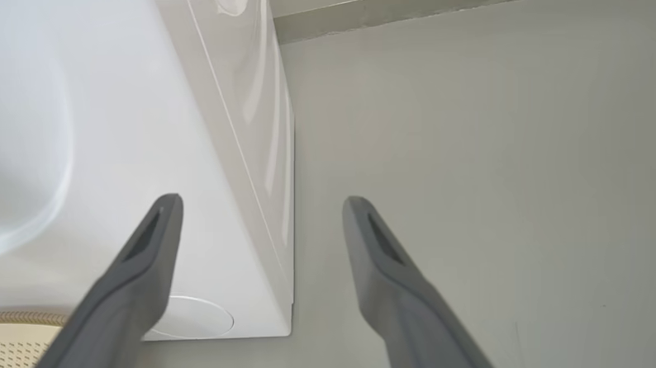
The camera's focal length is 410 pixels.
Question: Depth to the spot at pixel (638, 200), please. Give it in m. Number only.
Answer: 0.517

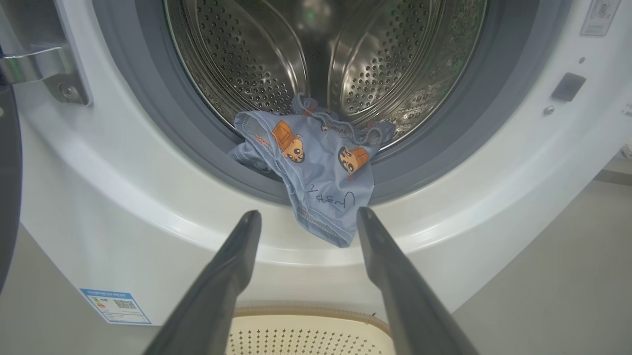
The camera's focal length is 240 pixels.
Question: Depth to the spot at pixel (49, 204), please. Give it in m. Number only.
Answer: 0.209

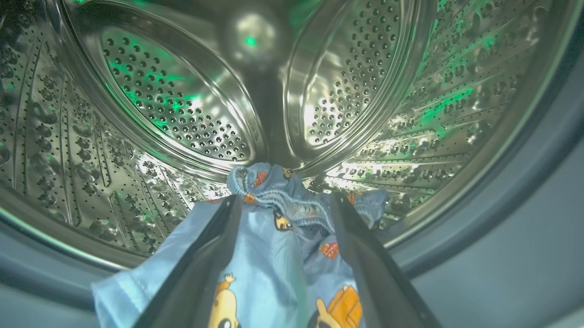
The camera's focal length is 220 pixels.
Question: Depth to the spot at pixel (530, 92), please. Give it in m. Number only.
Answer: 0.131

